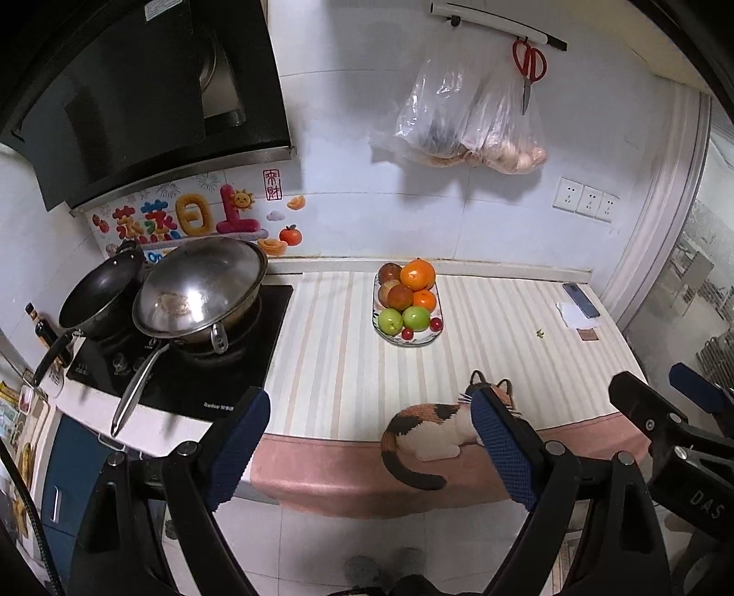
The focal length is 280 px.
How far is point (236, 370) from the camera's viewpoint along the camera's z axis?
1.747 ft

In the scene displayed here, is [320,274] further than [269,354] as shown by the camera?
Yes

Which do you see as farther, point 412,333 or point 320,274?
point 320,274

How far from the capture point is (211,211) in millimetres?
640

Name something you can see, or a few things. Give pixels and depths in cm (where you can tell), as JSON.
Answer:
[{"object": "white oval fruit plate", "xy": [431, 338], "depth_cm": 57.3}, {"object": "lidded steel wok", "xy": [202, 284], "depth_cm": 46.0}, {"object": "black pan", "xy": [101, 291]}]

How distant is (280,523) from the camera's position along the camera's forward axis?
87.6cm

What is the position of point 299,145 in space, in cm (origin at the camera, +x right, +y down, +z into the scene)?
(-15.4, -36.9, 53.7)

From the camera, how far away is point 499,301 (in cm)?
70.4

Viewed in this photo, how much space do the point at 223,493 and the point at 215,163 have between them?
0.607 meters

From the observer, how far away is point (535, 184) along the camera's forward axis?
1.894 feet

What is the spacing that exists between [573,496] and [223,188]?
2.568ft

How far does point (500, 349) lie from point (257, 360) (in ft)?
1.761

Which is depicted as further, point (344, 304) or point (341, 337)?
point (344, 304)

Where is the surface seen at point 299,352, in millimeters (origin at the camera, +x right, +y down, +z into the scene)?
(-147, 89, 581)

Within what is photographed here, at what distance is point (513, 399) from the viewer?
0.495 meters

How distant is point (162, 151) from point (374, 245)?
1.835ft

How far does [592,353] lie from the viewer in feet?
1.864

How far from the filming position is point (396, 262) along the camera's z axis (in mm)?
758
